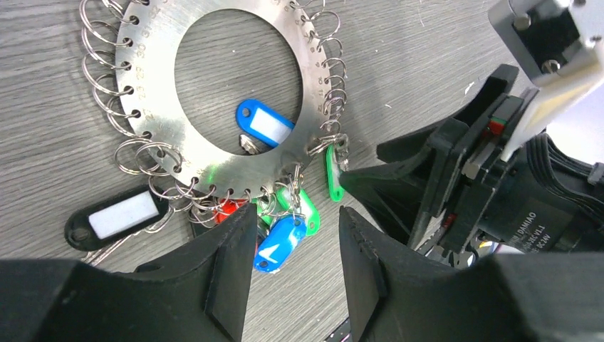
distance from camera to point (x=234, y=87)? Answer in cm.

around 19 centimeters

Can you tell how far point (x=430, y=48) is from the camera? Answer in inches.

around 12 inches

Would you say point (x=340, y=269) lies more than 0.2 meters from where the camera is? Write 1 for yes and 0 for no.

1

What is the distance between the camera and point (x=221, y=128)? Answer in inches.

around 7 inches

